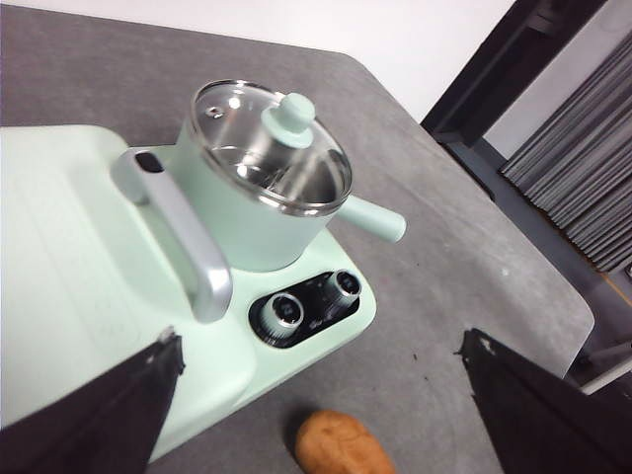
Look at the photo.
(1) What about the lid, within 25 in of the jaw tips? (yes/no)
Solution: Yes.
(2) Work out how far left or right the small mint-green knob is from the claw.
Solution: 1.2 in to the left.
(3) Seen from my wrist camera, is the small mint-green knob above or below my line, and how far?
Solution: 1.2 in up.
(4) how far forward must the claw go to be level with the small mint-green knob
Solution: 11.0 in.
